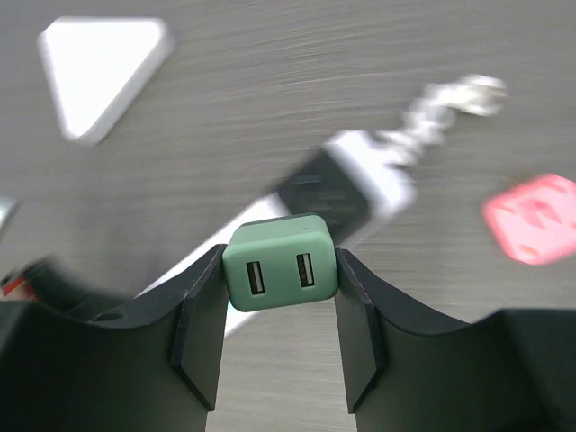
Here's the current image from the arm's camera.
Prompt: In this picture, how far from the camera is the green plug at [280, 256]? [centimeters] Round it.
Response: 12 cm.

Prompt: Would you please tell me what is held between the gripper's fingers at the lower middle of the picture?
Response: A green plug-like object with two slots

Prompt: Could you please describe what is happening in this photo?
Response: A black two-fingered gripper is holding an item above a greyish wooden surface. Several blurry objects lie below, including a long white one with a dark section and a twisted pale piece at its end. There is also a white item at the upper left and a pinkish-red one at the right.

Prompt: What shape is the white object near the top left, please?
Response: Roughly triangular, with rounded corners

